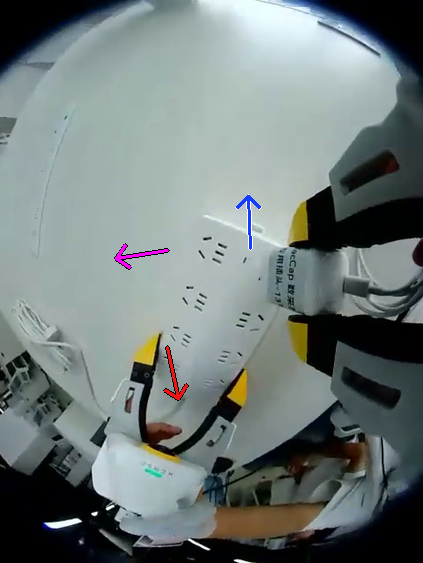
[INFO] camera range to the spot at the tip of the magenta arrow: 19 centimetres.
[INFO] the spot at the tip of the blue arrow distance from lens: 15 centimetres.
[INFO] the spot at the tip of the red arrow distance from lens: 24 centimetres.
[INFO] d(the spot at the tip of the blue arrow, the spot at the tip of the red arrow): 28 centimetres.
